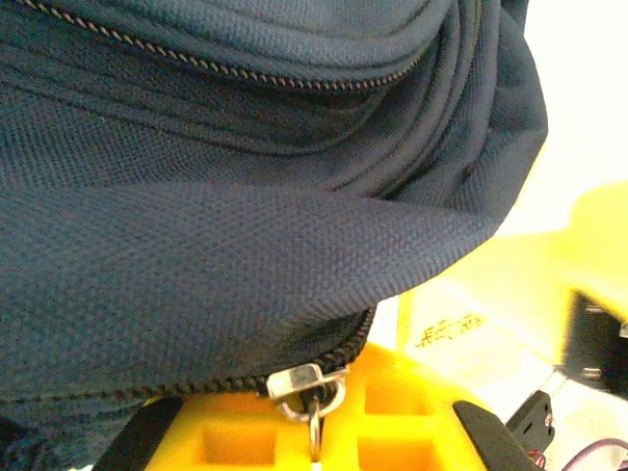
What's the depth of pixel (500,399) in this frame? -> about 38.9 centimeters
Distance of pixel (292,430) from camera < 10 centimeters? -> yes
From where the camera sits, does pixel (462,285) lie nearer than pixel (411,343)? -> yes
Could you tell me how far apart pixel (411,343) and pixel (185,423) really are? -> about 25.8 centimeters
